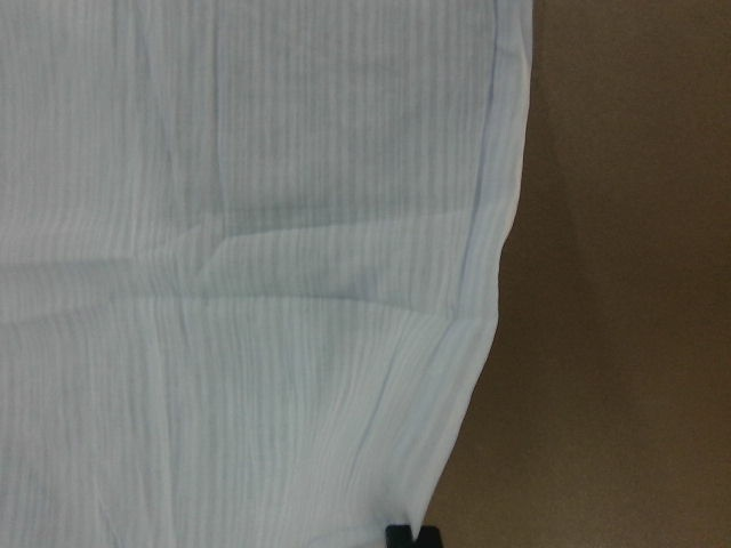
Need depth of the spot at x=652, y=395 from the camera.
21.0 centimetres
please estimate depth for the spot at x=460, y=49
21.3 centimetres
How far away from the viewer does the spot at x=49, y=179 sit?
24.1 centimetres
please estimate depth for the spot at x=244, y=150
22.8 centimetres
Guess how far the spot at x=703, y=22 is from the lens.
20.1 centimetres
Compute the norm of the vector from the spot at x=712, y=103 to the spot at x=460, y=49.
9.9 centimetres
